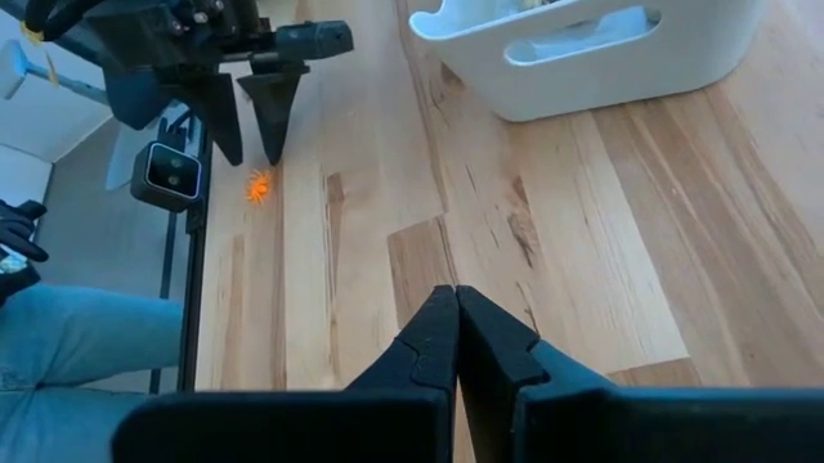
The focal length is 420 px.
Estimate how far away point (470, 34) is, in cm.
16.6
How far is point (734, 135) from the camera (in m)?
0.18
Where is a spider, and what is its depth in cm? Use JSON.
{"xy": [259, 187], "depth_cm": 34.4}
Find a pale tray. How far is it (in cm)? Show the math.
Position in the image: (592, 53)
Endpoints: (442, 61), (740, 61)
Apparent size = 740 - 442 = 298 px
Real size ≈ 13.0 cm
Distance from the camera = focal length · real size / apparent size = 420 · 13.0 / 298 = 18.3 cm
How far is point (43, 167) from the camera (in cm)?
298.2
